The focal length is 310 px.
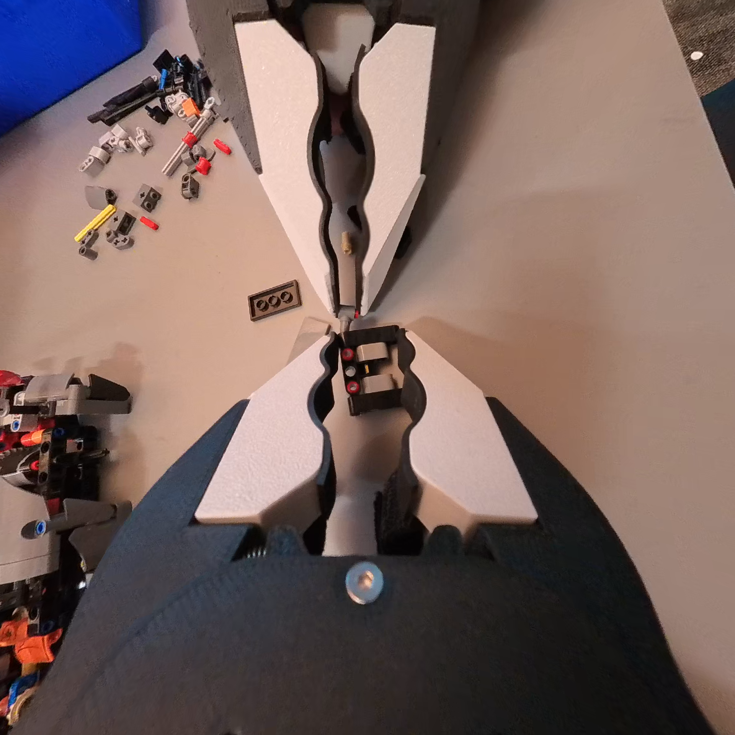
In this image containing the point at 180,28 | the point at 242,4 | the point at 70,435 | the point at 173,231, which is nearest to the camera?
the point at 242,4

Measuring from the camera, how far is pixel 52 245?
0.247 metres

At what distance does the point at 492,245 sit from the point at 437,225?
1.20 inches

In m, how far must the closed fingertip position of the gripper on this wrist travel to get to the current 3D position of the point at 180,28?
0.324

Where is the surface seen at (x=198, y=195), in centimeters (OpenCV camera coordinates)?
(-11.7, -11.9, 21.3)

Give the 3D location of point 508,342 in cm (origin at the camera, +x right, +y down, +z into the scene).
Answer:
(6.5, -1.2, 14.3)

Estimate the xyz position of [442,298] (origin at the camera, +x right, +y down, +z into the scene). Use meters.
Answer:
(0.038, -0.035, 0.155)

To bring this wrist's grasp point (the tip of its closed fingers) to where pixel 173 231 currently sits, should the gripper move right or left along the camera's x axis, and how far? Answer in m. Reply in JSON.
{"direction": "left", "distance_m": 0.135}

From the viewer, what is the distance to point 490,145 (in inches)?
6.44

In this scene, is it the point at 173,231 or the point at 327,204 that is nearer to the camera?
the point at 327,204

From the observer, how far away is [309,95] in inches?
4.16

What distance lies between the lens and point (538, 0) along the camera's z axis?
17.1 centimetres

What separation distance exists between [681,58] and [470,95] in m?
0.094

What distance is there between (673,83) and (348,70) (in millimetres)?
153

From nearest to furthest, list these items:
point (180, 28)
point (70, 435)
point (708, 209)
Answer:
point (708, 209) → point (70, 435) → point (180, 28)

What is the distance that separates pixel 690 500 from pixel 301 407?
0.484ft

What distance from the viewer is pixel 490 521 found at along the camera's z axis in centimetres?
6.2

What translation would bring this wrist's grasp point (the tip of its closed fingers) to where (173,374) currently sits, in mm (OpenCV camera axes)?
(-120, 20, 39)

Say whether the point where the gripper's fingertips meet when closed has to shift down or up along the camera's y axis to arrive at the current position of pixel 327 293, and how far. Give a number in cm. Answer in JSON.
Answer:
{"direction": "up", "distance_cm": 1.9}

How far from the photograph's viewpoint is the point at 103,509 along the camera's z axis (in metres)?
0.167

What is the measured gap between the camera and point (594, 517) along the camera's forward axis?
0.203 feet

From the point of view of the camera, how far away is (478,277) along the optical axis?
0.500 feet

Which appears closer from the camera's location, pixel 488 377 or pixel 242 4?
pixel 242 4

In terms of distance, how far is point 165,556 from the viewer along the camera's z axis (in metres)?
0.056

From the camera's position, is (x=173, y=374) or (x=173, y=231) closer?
(x=173, y=374)

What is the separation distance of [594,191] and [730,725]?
20.6 centimetres

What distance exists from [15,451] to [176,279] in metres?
0.142
